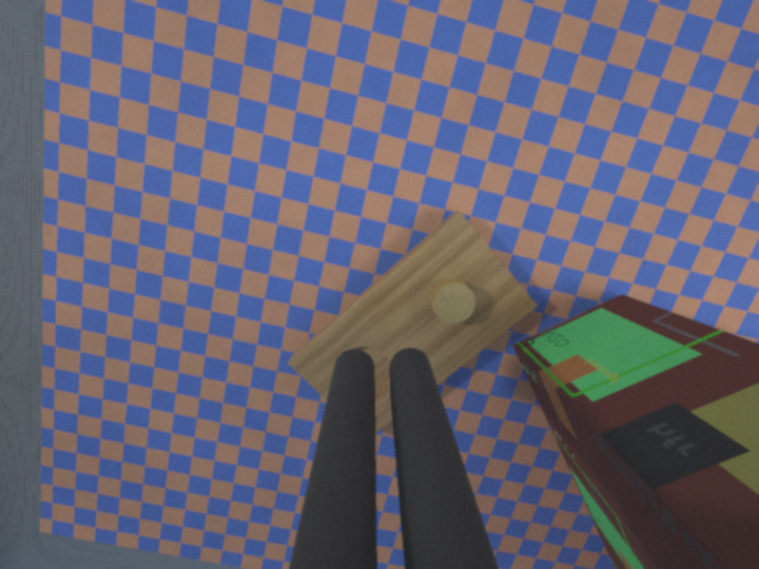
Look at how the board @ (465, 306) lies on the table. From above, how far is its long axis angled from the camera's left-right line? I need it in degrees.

42°

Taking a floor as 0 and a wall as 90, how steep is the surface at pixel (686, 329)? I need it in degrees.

90°

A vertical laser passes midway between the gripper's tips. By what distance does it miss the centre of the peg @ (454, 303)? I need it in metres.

0.03 meters

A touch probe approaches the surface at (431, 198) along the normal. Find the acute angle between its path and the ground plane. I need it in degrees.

90°

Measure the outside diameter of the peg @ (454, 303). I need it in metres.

0.02 meters

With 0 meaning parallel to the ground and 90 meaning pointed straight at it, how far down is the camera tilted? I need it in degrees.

77°

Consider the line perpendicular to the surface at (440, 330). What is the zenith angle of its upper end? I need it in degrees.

0°

